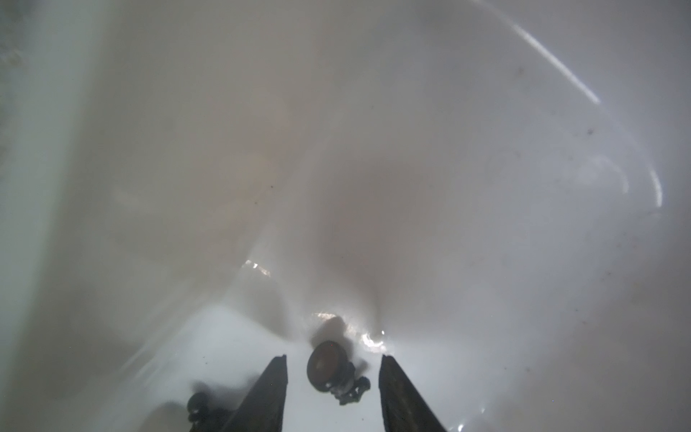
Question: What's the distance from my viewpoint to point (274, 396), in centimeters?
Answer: 7.1 centimeters

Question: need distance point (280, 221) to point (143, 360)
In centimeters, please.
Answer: 9.3 centimeters

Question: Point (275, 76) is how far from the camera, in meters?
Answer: 0.077 meters

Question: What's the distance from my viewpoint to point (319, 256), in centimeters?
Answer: 9.6 centimeters

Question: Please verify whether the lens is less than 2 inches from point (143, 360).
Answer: no

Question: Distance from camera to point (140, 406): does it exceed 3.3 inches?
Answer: yes

